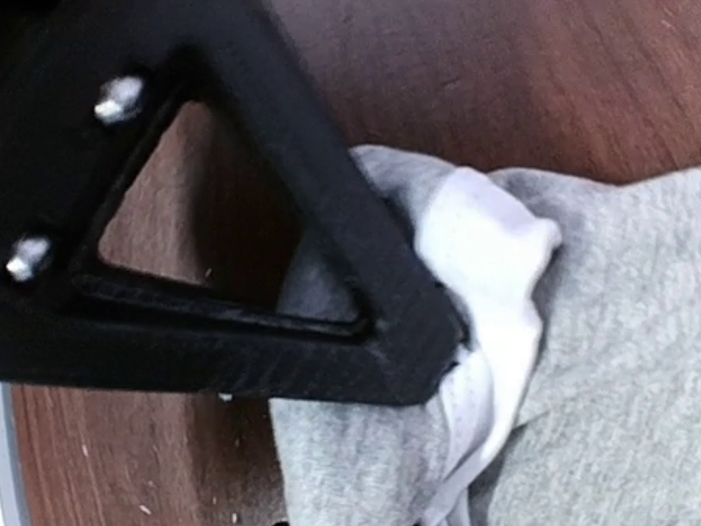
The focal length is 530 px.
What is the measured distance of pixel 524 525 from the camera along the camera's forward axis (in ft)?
0.282

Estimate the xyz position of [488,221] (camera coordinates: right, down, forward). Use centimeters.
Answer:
(2.2, -0.7, 8.3)

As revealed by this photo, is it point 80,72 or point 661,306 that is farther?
point 661,306

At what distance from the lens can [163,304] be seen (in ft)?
0.218

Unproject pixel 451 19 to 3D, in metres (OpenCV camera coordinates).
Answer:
(0.023, -0.055, 0.111)

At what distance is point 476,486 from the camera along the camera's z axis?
0.091 m

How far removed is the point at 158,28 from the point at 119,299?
33 millimetres

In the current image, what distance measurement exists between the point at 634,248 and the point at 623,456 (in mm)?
37

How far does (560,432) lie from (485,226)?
40mm

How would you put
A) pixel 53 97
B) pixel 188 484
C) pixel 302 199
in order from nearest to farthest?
pixel 53 97 < pixel 302 199 < pixel 188 484

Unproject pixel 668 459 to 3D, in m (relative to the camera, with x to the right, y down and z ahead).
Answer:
(0.056, 0.034, 0.077)

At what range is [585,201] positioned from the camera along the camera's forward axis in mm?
89

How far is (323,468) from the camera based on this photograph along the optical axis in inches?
3.25

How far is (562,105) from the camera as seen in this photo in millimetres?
97

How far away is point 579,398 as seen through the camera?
3.39 inches

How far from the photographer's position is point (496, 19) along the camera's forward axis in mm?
105

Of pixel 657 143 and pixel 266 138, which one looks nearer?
pixel 266 138

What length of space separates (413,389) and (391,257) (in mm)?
23

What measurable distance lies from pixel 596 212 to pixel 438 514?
60 mm

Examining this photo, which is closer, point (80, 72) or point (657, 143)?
point (80, 72)

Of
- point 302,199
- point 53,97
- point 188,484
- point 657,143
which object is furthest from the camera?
point 188,484

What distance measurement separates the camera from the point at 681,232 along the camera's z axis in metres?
0.081
